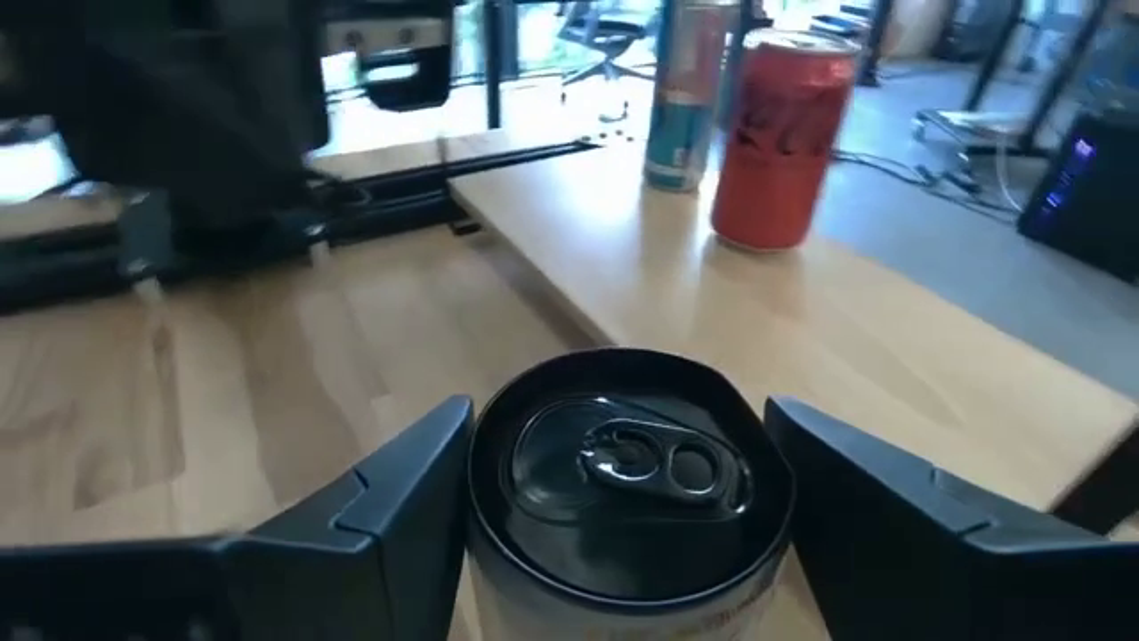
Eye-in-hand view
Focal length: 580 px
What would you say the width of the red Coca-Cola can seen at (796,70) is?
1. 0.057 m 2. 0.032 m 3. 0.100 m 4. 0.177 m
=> 1.
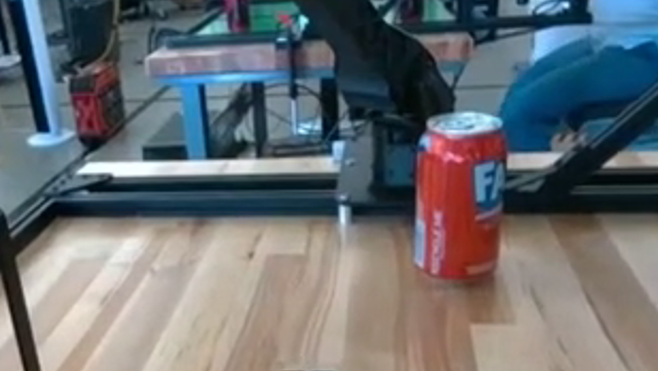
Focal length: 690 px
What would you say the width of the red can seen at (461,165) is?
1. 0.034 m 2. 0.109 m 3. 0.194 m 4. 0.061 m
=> 4.
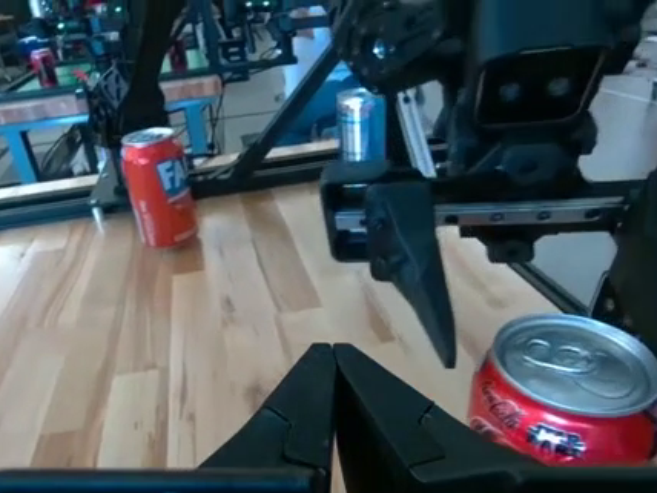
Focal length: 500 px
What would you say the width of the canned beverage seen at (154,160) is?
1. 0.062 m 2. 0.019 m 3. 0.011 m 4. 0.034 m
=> 1.
